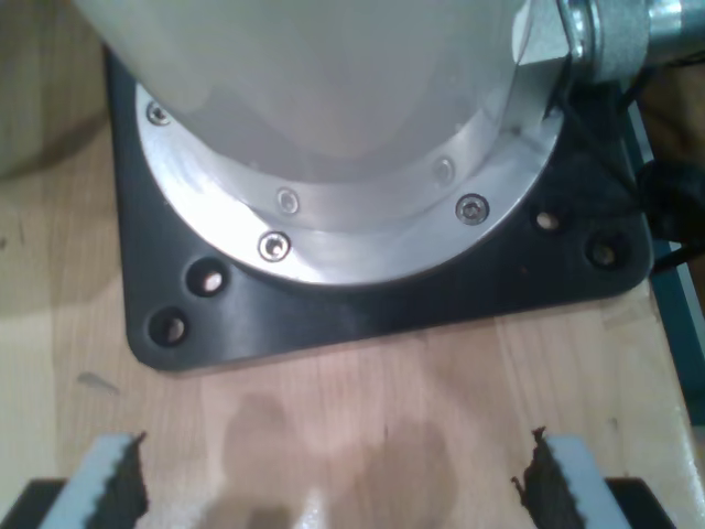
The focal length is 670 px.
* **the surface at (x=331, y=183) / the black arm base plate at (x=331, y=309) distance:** 1.8 inches
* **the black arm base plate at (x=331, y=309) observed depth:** 7.4 inches
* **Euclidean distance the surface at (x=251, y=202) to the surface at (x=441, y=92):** 2.8 inches
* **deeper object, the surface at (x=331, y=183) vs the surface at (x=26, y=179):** The surface at (x=26, y=179)
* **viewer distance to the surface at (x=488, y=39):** 4.8 inches
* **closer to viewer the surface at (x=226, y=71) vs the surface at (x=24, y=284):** The surface at (x=226, y=71)
